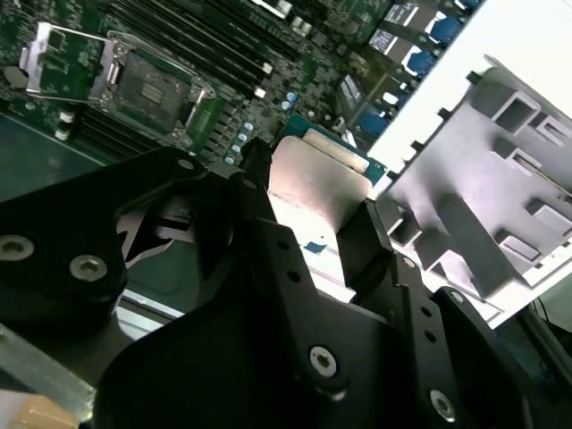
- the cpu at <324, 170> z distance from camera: 14.5cm
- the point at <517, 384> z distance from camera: 8.5cm
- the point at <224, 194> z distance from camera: 11.2cm
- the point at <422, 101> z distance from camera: 17.8cm
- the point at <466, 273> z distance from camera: 44.3cm
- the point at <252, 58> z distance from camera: 30.9cm
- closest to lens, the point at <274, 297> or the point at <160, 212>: The point at <274, 297>
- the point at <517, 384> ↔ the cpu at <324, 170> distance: 9.3cm
